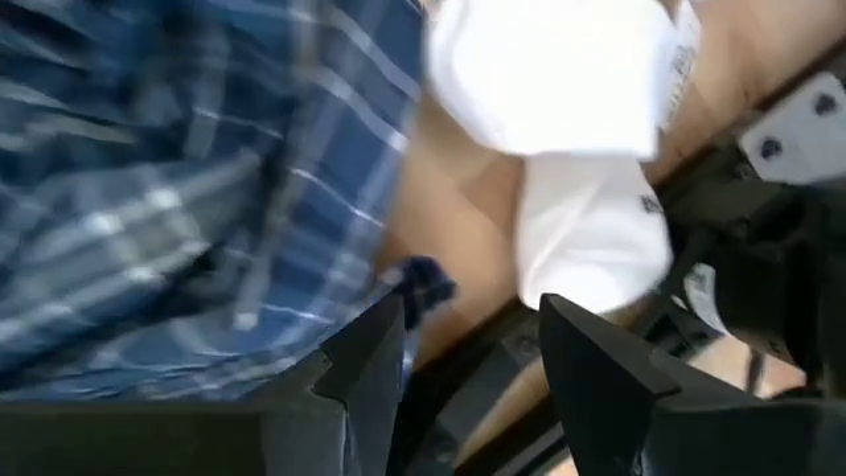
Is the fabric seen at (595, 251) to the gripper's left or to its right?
right
